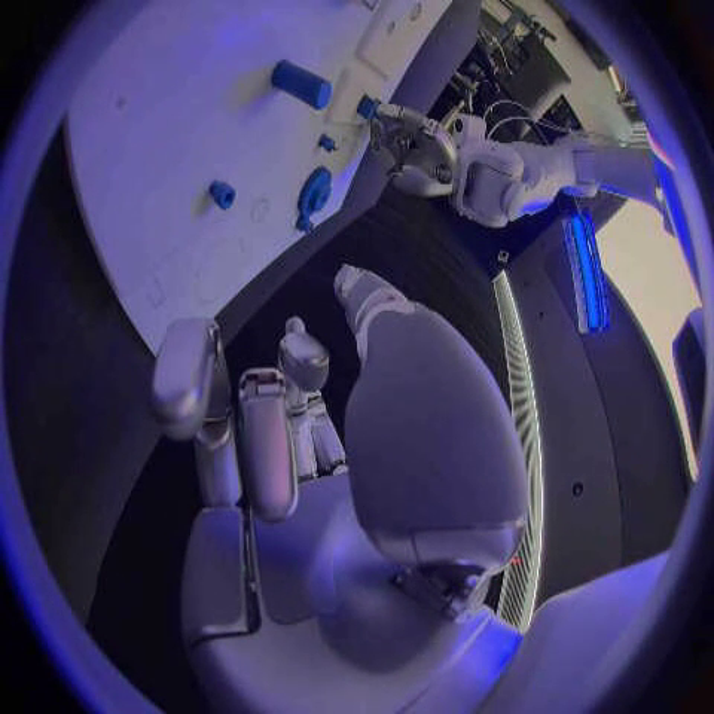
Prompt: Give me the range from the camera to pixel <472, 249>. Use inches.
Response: About 87.0 in from the camera.

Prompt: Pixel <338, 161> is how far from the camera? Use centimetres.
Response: About 25.1 cm.

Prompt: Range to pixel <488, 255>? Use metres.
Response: Roughly 2.180 m.

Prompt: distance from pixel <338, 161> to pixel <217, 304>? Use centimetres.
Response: About 23.8 cm, straight-line.

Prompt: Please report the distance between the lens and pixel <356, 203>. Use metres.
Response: 0.509 m from the camera.

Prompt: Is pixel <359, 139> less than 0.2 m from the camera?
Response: No.

